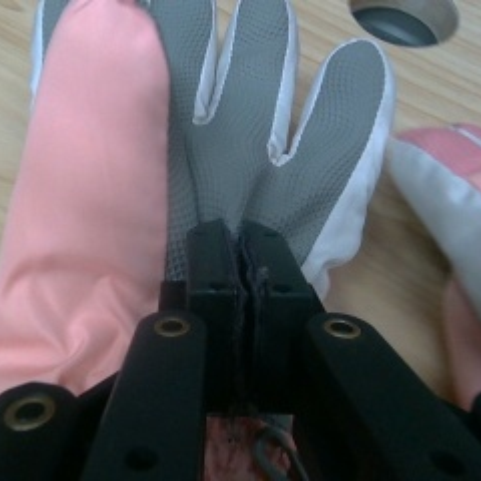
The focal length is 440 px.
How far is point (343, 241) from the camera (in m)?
0.107
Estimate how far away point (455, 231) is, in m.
0.102
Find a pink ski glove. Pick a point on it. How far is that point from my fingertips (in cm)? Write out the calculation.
Where the fingertips would meet: at (221, 273), depth ≈ 11.2 cm
Pink ski glove: at (81, 267), depth ≈ 10.2 cm
Forward = object depth − fingertip depth = 10.2 − 11.2 = -1.0 cm
Right of the fingertips ≈ -3.4 cm
Down from the fingertips ≈ -0.2 cm
Distance = √(forward² + right² + down²) = √((-1.0)² + (-3.4)² + (-0.2)²) = 3.5 cm
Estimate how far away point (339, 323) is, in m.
0.073
